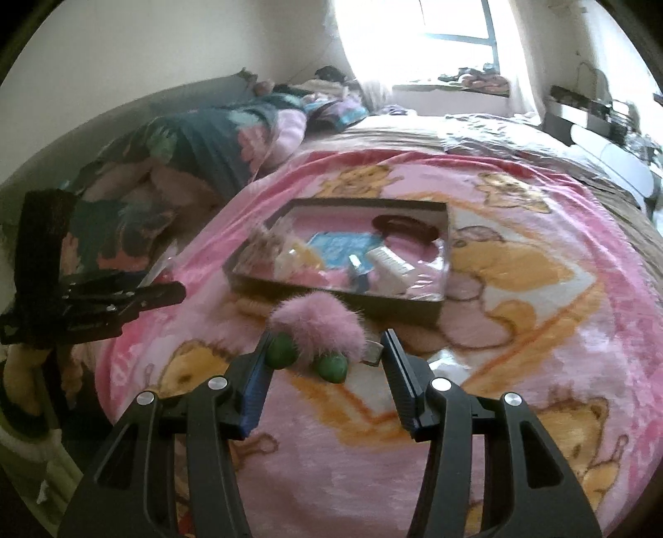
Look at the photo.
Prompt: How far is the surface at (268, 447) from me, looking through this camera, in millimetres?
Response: roughly 179 millimetres

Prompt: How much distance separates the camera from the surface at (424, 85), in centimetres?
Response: roughly 200.7 centimetres

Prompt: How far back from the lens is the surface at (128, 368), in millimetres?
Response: roughly 270 millimetres

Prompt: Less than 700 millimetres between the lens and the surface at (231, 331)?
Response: yes

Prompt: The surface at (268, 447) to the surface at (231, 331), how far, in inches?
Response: roughly 6.3 inches

